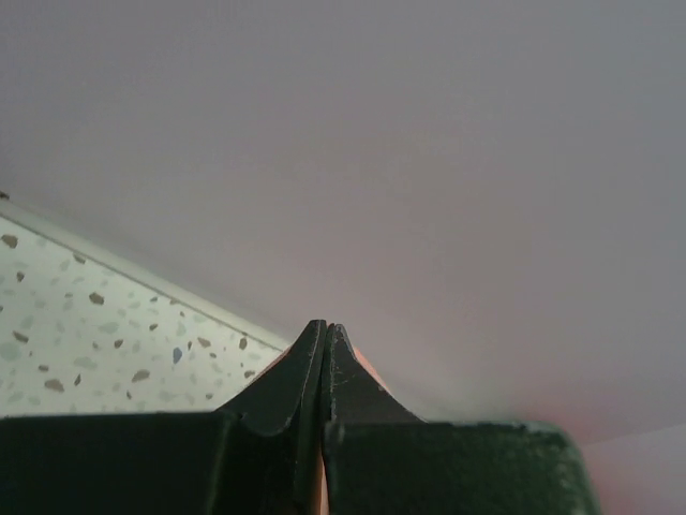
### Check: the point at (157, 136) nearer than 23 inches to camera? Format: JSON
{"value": true}

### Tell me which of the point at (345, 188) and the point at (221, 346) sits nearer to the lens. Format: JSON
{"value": "point at (345, 188)"}

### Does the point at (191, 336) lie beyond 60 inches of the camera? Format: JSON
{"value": false}

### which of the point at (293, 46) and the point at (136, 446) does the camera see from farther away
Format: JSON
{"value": "point at (293, 46)"}

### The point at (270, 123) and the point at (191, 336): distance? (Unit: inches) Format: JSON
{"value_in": 12.9}

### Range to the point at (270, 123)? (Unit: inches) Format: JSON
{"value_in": 16.2}

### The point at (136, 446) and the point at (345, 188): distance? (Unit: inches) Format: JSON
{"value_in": 17.3}

